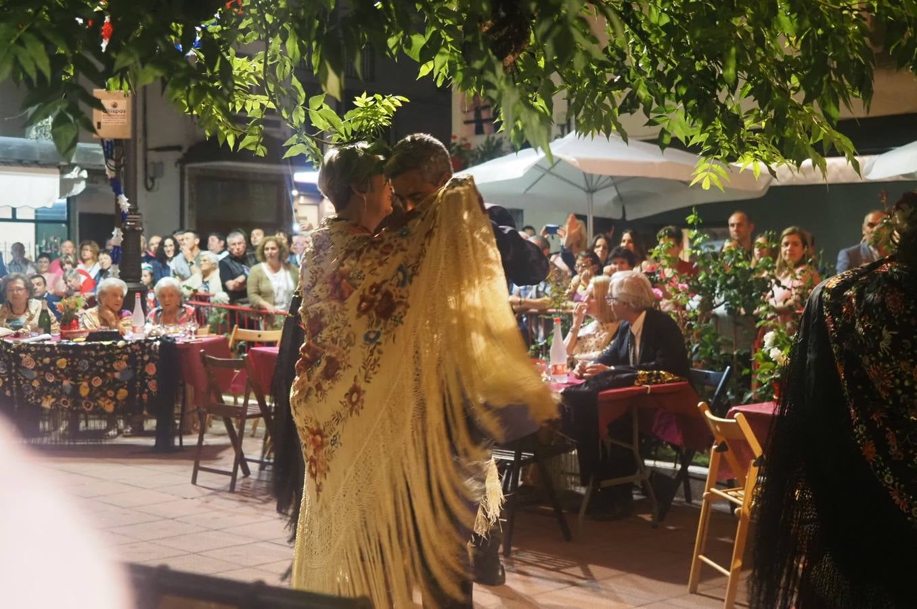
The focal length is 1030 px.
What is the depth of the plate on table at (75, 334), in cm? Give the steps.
Edges: (59, 335), (87, 334)
Actual size ≈ 26.5 cm
Size in pixels = √((87 - 59)² + (335 - 334)²) = 28 px
Depth = focal length · actual size / size in pixels = 1030 · 26.5 / 28 = 974.8 cm
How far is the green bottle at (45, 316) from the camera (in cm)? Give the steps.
Edges: (45, 299), (44, 333)
Actual size ≈ 32.8 cm
Size in pixels = √((45 - 44)² + (333 - 299)²) = 34 px
Depth = focal length · actual size / size in pixels = 1030 · 32.8 / 34 = 993.6 cm
